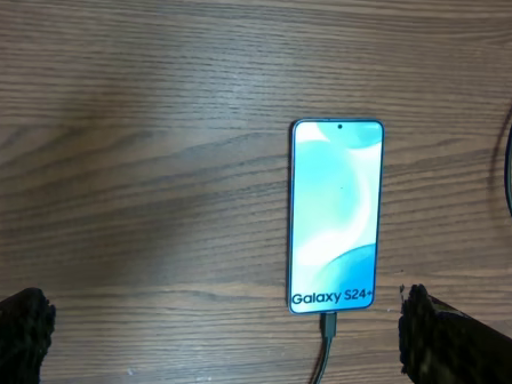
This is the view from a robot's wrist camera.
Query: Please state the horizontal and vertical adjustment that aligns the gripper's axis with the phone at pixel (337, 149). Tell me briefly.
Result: Shift 0.083 metres right and 0.034 metres down.
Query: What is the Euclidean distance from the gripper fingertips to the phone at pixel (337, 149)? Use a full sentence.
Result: From the fingertips, the distance to the phone at pixel (337, 149) comes to 0.217 metres.
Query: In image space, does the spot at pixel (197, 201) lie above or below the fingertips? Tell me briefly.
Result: The spot at pixel (197, 201) appears above the fingertips in the shot.
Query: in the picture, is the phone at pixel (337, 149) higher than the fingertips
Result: Yes.
